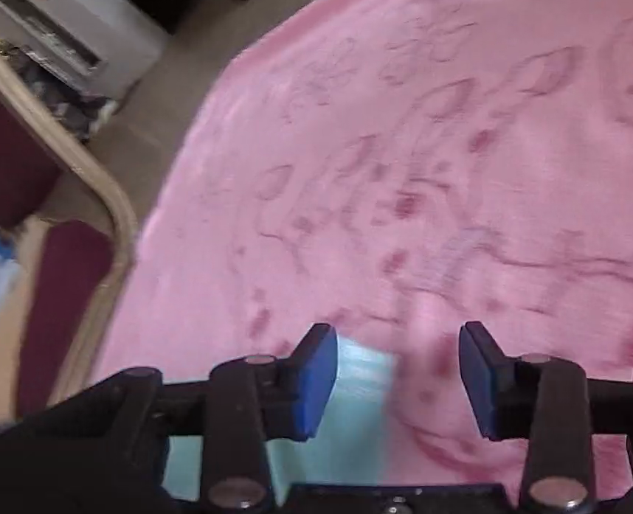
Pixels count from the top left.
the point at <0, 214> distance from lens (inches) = 26.8
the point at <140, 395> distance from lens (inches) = 3.3
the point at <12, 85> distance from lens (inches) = 18.0
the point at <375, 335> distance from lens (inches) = 8.1
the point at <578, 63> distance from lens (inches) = 7.5
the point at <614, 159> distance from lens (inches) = 6.3
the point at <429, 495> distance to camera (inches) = 2.3
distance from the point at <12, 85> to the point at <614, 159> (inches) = 20.2
